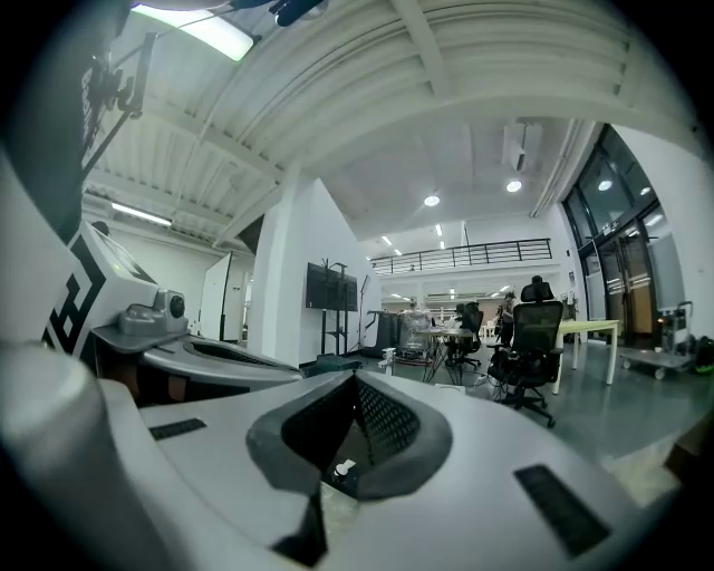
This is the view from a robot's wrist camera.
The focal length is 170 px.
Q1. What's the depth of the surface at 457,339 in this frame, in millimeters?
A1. 2475 millimeters

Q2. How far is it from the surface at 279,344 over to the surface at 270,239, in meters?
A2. 1.343 meters

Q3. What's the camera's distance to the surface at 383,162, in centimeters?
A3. 419.8 centimeters

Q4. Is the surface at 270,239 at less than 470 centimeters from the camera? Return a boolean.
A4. true

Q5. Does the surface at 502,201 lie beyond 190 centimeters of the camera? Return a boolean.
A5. true

